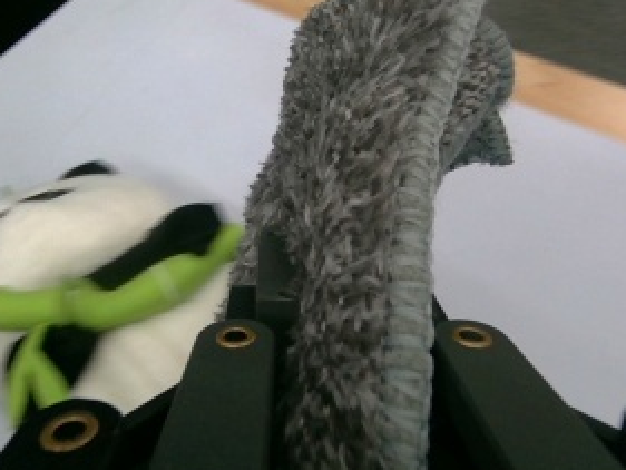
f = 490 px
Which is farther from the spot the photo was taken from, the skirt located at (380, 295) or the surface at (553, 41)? not visible
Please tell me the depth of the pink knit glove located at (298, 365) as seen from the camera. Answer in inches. not visible
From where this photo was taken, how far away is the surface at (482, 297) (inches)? 11 inches
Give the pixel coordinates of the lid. not found
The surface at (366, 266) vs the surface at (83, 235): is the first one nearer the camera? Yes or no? yes
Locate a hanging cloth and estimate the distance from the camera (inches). (377, 174), 3 inches
